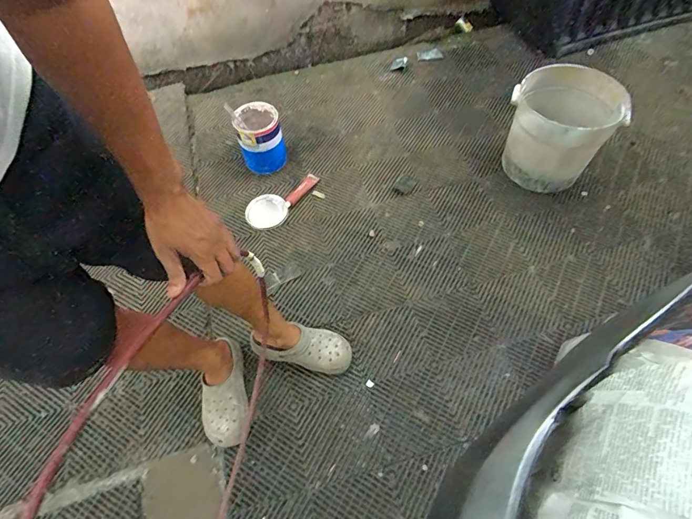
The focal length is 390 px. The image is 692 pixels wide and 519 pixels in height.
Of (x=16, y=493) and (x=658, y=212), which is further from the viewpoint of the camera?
(x=658, y=212)

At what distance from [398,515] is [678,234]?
3.726ft

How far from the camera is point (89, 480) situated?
1.000 meters

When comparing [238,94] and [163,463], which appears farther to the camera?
[238,94]

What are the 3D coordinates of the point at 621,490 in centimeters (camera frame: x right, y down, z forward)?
(22.6, 18.9, 31.9)

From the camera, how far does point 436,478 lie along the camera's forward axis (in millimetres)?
960

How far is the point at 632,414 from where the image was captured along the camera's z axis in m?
0.356

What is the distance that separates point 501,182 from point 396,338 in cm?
82.8

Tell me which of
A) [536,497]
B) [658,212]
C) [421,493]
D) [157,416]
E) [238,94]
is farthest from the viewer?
[238,94]

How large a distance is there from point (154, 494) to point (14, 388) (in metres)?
0.555

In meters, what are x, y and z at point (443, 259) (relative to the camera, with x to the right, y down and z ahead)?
(0.332, -0.001, 1.327)

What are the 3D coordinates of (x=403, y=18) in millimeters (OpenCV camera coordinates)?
(333, -1412, 2280)

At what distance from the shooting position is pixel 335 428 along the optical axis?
1.041 m

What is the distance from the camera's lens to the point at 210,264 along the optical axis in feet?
1.806

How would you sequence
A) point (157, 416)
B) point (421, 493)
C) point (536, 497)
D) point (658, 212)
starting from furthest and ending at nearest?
point (658, 212)
point (157, 416)
point (421, 493)
point (536, 497)

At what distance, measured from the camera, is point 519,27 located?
1.590m

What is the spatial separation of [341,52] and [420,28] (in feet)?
1.562

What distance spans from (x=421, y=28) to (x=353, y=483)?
223.9cm

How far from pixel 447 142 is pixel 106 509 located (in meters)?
1.725

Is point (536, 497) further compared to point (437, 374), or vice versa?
point (437, 374)

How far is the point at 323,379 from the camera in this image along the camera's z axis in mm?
1101

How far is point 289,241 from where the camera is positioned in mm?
1346

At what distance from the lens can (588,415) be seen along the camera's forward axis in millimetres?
389
